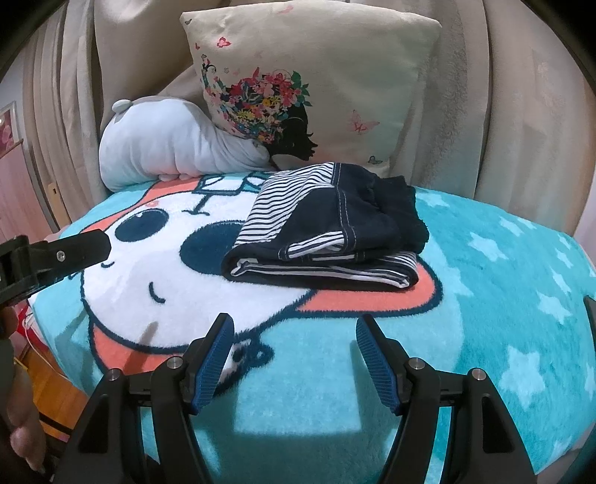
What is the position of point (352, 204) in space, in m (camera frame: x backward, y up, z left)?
(-0.185, 0.043, -0.049)

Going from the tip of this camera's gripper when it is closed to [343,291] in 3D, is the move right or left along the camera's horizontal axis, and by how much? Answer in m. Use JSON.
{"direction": "right", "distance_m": 0.036}

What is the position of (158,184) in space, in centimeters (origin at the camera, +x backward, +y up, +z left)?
(-39.2, 14.4, 27.7)

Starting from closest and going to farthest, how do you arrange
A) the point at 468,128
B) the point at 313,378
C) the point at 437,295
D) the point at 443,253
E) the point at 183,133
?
the point at 313,378
the point at 437,295
the point at 443,253
the point at 468,128
the point at 183,133

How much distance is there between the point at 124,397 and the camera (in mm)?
50

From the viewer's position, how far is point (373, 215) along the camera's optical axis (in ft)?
0.581

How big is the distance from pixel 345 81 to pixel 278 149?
14.7 centimetres

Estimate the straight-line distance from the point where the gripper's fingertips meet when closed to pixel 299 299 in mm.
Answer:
35

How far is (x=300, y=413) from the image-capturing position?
0.101 m

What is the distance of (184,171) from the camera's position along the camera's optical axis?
36.1 centimetres

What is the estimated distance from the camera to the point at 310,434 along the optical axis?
91 mm

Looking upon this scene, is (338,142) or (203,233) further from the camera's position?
(338,142)

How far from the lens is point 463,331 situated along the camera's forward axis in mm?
126

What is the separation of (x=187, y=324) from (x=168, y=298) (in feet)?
0.121

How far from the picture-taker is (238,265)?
17.9 cm

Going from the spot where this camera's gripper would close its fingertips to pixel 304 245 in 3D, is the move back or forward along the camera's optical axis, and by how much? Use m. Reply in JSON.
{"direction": "forward", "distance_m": 0.025}

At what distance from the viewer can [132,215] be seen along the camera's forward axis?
299 mm

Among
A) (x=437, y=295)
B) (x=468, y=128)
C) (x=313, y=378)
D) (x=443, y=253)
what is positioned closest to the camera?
(x=313, y=378)

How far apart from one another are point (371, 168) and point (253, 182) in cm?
18.1

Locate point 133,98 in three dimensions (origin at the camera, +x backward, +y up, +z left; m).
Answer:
(-0.323, 0.352, 0.362)

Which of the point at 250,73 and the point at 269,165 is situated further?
the point at 269,165

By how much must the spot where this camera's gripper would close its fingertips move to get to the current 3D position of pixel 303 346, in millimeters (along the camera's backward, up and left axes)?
(-4, -20, -4)

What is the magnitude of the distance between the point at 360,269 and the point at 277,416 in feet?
0.375

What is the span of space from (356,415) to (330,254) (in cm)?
10.7

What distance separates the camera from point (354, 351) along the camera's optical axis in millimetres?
128

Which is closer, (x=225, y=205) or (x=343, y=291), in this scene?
(x=343, y=291)

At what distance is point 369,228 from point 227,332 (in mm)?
112
